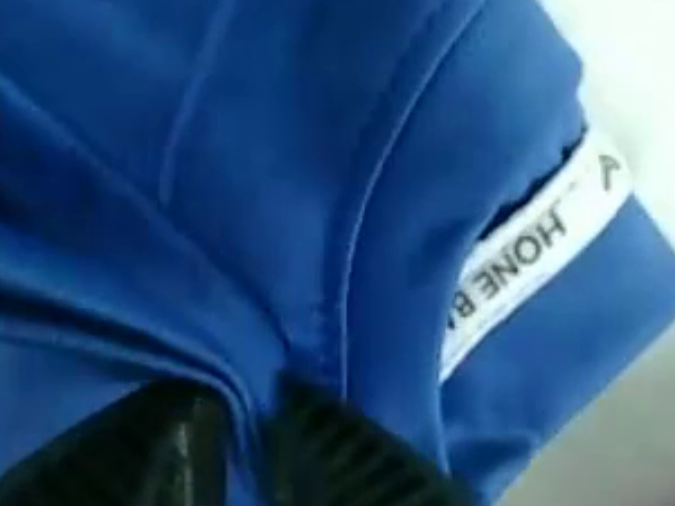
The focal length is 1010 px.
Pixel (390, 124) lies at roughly 13.3 cm from the camera.
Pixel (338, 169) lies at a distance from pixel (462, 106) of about 1.8 cm.
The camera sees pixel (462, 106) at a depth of 13.2 cm.
